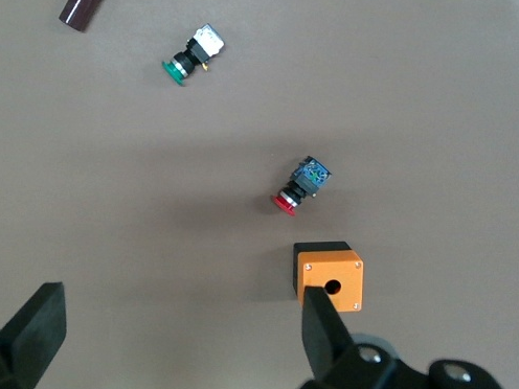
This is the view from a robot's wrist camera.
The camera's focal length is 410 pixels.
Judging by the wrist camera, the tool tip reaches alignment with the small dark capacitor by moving up.
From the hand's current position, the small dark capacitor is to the left.
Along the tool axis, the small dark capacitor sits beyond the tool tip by 35.1 cm.
